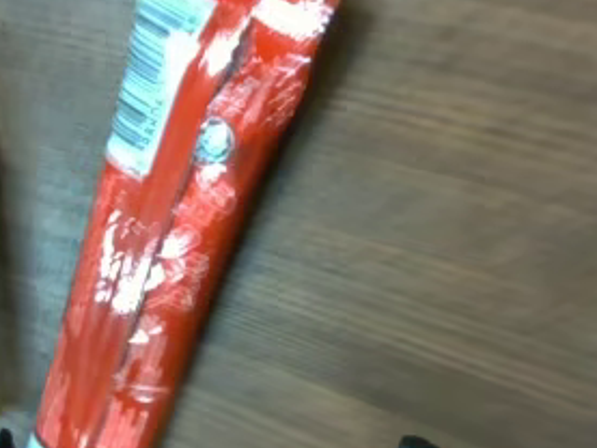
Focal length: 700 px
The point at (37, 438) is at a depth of 0.165 m.
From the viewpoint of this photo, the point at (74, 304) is 0.144 m away.
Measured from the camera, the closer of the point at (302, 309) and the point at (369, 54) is the point at (369, 54).
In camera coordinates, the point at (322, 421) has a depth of 0.143 m.
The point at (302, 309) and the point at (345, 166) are 0.030 m apart.
